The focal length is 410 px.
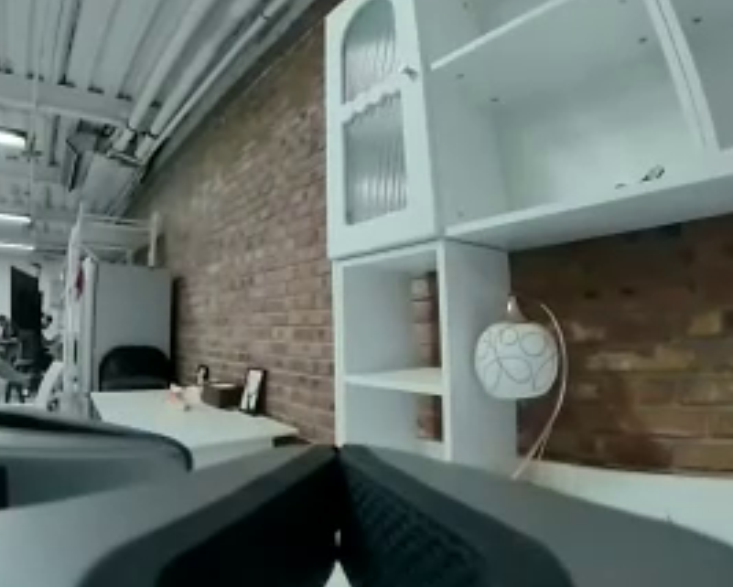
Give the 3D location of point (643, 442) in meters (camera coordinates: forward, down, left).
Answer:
(0.690, 0.289, -0.516)

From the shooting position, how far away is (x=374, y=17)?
799 mm

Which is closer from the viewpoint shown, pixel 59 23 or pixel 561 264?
pixel 561 264

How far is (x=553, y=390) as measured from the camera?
32.75 inches

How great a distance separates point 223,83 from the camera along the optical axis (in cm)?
223.0

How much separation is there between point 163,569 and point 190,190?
9.436ft

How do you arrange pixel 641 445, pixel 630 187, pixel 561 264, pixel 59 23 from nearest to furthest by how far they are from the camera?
pixel 630 187, pixel 641 445, pixel 561 264, pixel 59 23

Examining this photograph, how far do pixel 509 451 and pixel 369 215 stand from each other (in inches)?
21.30

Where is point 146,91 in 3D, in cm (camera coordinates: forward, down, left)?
(213.6, -120.2, 133.2)

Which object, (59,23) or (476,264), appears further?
(59,23)

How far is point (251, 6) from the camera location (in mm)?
1542

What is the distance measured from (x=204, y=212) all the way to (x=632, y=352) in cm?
228.3

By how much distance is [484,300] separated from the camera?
750 mm

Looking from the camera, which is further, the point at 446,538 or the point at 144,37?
the point at 144,37

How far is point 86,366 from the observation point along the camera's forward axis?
7.121 ft

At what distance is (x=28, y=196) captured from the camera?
376.9cm

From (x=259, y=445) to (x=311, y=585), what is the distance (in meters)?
1.407

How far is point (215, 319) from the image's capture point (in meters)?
2.145

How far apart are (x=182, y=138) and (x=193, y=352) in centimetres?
164.1

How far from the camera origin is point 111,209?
13.921ft

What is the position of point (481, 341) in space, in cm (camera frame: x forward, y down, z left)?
(66.2, 7.9, -18.6)

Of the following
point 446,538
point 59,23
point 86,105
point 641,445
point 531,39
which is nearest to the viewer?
point 446,538

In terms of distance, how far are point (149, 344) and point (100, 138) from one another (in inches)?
82.92
